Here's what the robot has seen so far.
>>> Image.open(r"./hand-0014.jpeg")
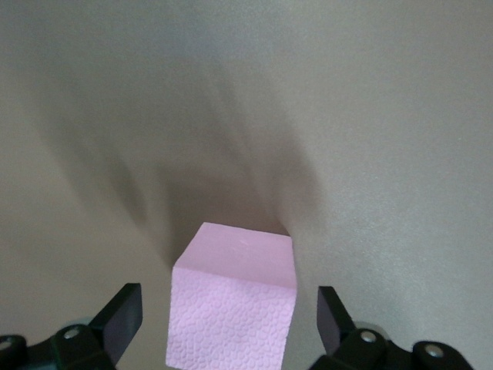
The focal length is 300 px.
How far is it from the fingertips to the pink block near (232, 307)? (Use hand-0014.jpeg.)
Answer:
0.023m.
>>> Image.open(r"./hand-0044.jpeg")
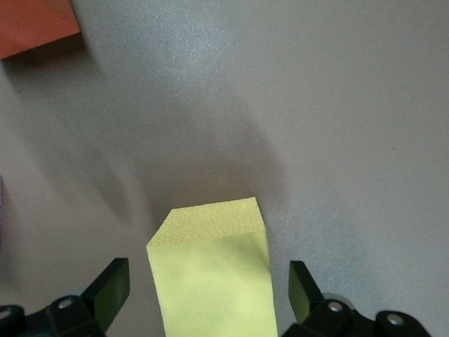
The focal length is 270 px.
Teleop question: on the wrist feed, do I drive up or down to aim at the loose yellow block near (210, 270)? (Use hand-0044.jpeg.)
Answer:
Up.
